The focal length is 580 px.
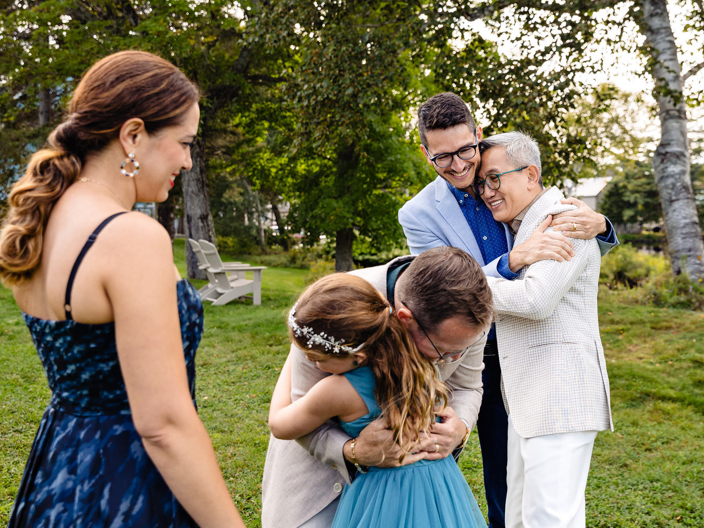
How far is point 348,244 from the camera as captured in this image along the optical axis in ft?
49.7

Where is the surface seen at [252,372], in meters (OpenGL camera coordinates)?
(-1.20, -1.31, -6.98)

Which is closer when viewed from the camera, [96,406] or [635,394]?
[96,406]

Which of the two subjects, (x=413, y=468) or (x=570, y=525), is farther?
(x=570, y=525)

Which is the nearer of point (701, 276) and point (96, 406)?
point (96, 406)

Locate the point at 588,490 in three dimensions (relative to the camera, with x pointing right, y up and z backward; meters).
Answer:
(1.74, -1.67, -4.27)

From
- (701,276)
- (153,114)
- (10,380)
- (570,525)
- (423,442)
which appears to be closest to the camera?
(153,114)

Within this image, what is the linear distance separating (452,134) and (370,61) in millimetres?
6341

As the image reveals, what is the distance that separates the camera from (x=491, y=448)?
121 inches

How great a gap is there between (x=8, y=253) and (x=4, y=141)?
23438 mm

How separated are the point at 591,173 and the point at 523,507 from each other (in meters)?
32.5

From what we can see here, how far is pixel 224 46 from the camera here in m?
14.3

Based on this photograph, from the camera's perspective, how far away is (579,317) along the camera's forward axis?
255 cm

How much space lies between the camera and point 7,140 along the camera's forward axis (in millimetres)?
20918

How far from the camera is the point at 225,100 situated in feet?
50.9

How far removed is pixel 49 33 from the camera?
1303 centimetres

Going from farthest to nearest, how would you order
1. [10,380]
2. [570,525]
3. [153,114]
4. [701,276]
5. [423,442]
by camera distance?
[701,276], [10,380], [570,525], [423,442], [153,114]

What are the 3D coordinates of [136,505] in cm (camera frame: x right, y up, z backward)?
(-55, -62, -147)

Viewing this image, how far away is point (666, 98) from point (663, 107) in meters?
0.15

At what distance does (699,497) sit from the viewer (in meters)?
4.16

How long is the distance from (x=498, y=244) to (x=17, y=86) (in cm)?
1591

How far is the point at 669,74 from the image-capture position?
9.10 metres

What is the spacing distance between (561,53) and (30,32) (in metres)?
14.7
